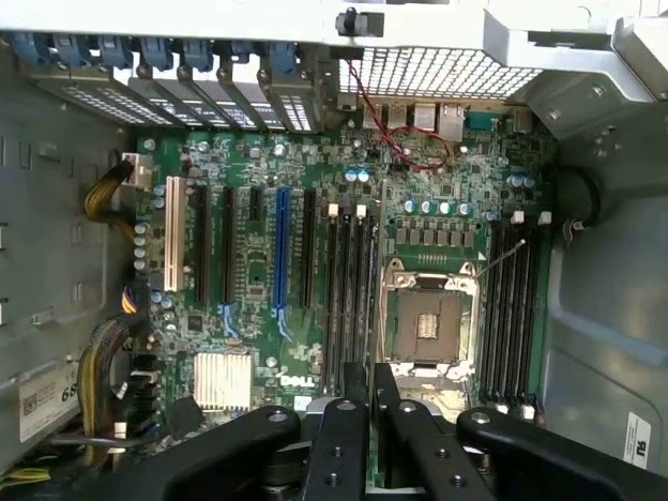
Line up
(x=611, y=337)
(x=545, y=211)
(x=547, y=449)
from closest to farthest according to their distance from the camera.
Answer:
(x=547, y=449)
(x=611, y=337)
(x=545, y=211)

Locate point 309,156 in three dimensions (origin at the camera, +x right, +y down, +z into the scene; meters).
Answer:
(-0.018, -0.072, 0.323)

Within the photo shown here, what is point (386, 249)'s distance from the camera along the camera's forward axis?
326mm

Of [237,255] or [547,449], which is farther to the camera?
[237,255]

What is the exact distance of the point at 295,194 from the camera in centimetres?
32.5

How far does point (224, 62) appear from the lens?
0.690 feet

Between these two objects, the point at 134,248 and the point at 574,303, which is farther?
the point at 134,248

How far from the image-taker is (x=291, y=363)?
0.333 meters

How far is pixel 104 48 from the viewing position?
0.655 feet

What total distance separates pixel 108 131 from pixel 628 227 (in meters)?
0.343

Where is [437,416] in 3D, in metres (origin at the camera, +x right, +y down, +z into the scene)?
(0.027, 0.044, 0.109)

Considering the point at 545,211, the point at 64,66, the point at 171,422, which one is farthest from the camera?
the point at 545,211

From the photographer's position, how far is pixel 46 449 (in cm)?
27.3

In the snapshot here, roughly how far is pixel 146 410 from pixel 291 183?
21.3cm

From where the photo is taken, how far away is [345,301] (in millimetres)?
324

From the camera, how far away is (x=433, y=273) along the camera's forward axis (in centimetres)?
32.3

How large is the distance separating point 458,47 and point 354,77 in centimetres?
9.5

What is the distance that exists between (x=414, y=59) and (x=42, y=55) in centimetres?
18.5

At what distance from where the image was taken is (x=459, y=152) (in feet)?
1.026

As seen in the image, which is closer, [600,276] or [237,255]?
[600,276]

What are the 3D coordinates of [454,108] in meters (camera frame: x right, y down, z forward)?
(0.083, -0.097, 0.290)

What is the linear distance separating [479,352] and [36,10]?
0.334 meters
